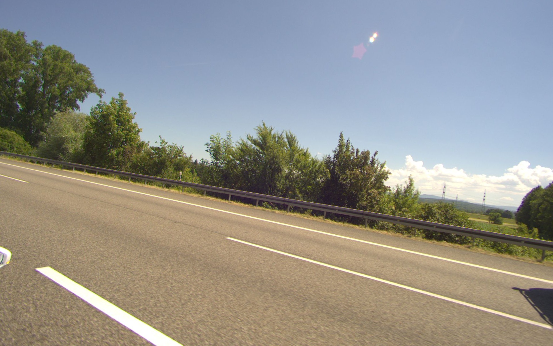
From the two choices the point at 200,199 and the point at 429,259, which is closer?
the point at 429,259

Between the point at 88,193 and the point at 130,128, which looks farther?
the point at 130,128

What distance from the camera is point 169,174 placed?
23.7 meters

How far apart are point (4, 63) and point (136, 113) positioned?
8355 centimetres

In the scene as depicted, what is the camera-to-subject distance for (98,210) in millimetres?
8512

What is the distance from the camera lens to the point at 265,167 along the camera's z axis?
1815 cm

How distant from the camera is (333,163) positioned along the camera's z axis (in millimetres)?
16533

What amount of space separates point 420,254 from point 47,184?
16.5 m

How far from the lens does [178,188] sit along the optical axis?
74.5 ft

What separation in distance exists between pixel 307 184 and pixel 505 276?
39.4ft

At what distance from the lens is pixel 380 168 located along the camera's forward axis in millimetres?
16530

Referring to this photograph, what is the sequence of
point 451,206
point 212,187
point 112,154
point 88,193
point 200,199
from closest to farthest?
1. point 88,193
2. point 451,206
3. point 200,199
4. point 212,187
5. point 112,154

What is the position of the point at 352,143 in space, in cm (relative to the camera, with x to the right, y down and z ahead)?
(416, -198, 1582)

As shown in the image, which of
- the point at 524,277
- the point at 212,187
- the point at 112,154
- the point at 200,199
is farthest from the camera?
the point at 112,154

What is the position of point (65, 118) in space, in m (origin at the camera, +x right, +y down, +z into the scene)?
(-24.00, -6.72, 32.14)

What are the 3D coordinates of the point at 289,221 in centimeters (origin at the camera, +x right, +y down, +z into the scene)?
(50, 162, 1175)

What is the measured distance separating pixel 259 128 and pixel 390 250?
12.7 metres

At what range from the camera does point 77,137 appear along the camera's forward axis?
33270 mm

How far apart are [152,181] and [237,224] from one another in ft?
42.7

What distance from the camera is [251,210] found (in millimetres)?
13898

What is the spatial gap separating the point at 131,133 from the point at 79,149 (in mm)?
7537

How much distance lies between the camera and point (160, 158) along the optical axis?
25372mm

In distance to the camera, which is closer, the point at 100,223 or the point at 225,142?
the point at 100,223
